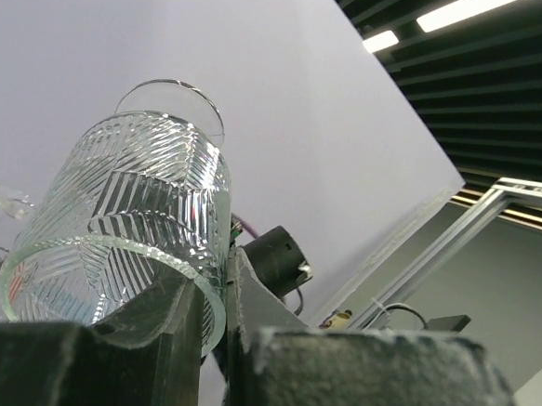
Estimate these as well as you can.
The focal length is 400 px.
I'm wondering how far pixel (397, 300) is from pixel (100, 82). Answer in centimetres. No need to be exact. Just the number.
66

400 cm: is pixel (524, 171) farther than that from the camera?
Nope.

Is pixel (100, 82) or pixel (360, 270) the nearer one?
pixel (100, 82)

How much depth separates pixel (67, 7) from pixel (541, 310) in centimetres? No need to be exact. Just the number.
196

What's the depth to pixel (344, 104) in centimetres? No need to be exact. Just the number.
79

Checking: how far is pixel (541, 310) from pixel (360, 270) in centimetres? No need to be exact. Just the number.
230

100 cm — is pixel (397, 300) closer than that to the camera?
Yep.

